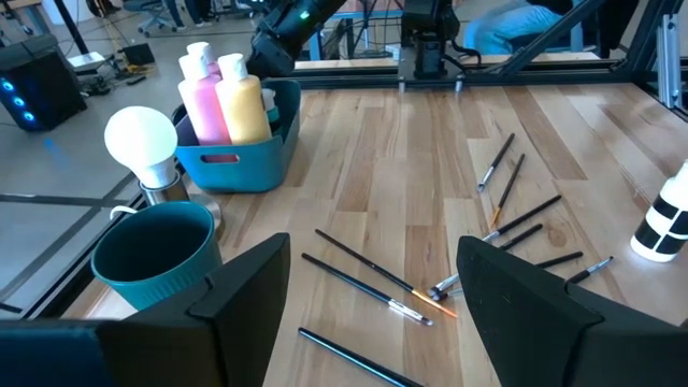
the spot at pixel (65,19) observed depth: 3582 millimeters
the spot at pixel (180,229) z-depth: 282 millimeters
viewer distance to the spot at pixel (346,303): 311 millimeters
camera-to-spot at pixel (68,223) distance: 1825 millimeters
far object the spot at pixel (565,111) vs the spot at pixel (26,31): the spot at pixel (26,31)
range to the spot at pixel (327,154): 517 millimeters
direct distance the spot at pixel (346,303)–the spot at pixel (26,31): 4444 millimeters
